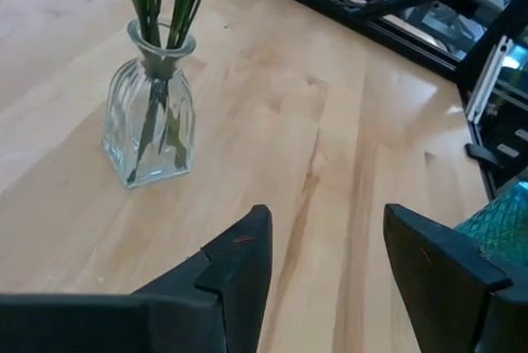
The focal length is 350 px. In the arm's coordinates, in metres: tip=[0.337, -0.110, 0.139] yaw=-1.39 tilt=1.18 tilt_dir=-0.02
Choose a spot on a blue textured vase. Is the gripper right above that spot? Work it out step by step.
Blue textured vase: pixel (517, 229)
Spot straight below the gripper: below the image
Offset right in the image ≈ 0.174 m
Offset up in the image ≈ 0.070 m
Image right, in the arm's axes = (cos(yaw), sin(yaw)) = (cos(-1.39), sin(-1.39)) = (0.180, -0.984)
Image up, in the arm's axes = (-sin(yaw), cos(yaw)) = (0.984, 0.180)
Move = offset right * image right + offset up * image up = 0.174 * (0.180, -0.984) + 0.070 * (0.984, 0.180) = (0.100, -0.159) m
Goal = tip + move = (0.337, -0.110) + (0.100, -0.159) = (0.437, -0.269) m
Length of the move = sqrt(0.100^2 + (-0.159)^2) = 0.188 m
Lined up (within 0.02 m)? 0.188 >= 0.02, so no
